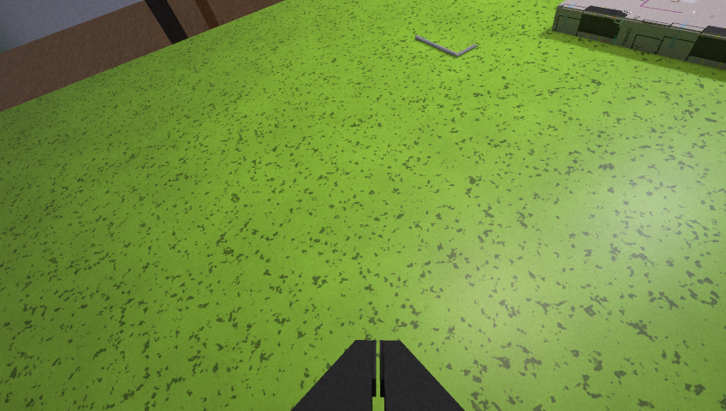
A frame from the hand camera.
Question: Please estimate how far the hex key located at (445,49) lies from pixel (47,203).
A. 356 mm B. 163 mm C. 74 mm
Answer: A.

Question: Is it the case that pixel (211,393) is closer to the camera than the hex key located at (445,49)?
A. Yes B. No
Answer: A.

Question: Tell me how far into the scene pixel (142,397) sits, measured from the camera.
A. 157 mm B. 264 mm C. 93 mm
Answer: A.

Question: Which of these is closer to the viewer: pixel (47,203) or pixel (524,401)?
A. pixel (47,203) B. pixel (524,401)
Answer: B.

Question: Give an estimate of the distance between pixel (211,393) and pixel (651,66).
A. 332 mm B. 203 mm C. 124 mm
Answer: A.

Question: does pixel (651,66) sit closer to the lens than pixel (364,229) does
A. No B. Yes
Answer: A.

Question: Camera-to-pixel (631,131) range?
A. 200 mm B. 44 mm C. 94 mm
Answer: A.

Question: If I drew a straight line from pixel (631,131) to pixel (364,229), how long would it be?
A. 169 mm B. 117 mm
Answer: A.

